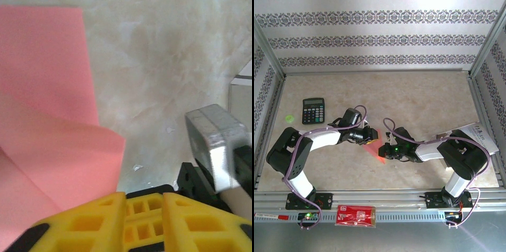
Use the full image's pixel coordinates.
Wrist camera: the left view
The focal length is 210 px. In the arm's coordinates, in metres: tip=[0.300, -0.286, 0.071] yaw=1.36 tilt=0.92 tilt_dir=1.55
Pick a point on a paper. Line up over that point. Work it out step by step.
Paper: at (35, 129)
Spot straight below the gripper: (71, 165)
Gap right in the image ≈ -0.018 m
Gap up in the image ≈ 0.027 m
Image right, in the arm's axes = (cos(yaw), sin(yaw)) = (cos(1.36), sin(1.36)) = (0.209, 0.978)
Image up, in the arm's axes = (-sin(yaw), cos(yaw)) = (-0.978, 0.209)
Move = gap right × image right + gap up × image up = -0.018 × (0.209, 0.978) + 0.027 × (-0.978, 0.209) = (-0.030, -0.012) m
New position = tip + move = (0.300, -0.286) + (-0.030, -0.012) = (0.270, -0.298) m
Length of the move = √((-0.030)² + (-0.012)²) = 0.032 m
Lined up already (within 0.02 m)? 0.032 ≥ 0.02, so no
